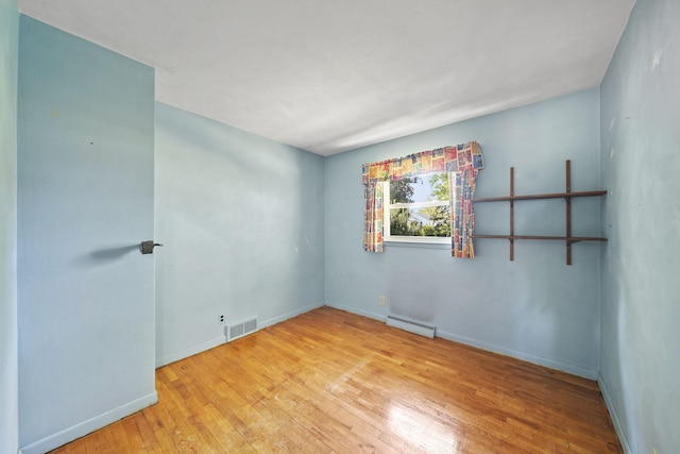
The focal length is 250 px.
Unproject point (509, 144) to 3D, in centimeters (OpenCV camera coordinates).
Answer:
(164, -80, 238)

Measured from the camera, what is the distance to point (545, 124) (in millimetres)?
2207

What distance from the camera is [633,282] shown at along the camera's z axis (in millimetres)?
1322

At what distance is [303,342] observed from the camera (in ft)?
8.83

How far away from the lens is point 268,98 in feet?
7.15

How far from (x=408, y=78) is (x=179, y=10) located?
4.88ft

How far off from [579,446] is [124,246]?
3.08 meters

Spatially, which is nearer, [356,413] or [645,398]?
[645,398]

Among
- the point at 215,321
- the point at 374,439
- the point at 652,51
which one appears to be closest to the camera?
the point at 652,51

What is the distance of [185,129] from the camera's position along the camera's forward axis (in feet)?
7.92

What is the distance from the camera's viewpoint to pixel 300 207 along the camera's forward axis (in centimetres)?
361

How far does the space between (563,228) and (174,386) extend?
137 inches

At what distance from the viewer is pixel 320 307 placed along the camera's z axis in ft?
12.6

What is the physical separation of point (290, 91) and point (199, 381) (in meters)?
2.53

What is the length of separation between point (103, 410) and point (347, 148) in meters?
3.46

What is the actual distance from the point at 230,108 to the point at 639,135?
2909 millimetres

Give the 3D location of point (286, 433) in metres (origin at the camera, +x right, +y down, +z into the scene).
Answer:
(-0.33, 1.27, 1.52)

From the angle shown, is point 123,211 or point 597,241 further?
point 597,241

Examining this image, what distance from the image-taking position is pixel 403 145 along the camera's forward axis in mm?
3102

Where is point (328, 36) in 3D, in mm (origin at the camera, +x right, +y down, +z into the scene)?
(-67, -1136, 1473)

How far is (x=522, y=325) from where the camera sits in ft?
7.59

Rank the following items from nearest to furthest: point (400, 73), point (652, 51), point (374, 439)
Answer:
point (652, 51)
point (374, 439)
point (400, 73)

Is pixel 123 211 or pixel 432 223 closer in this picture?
pixel 123 211
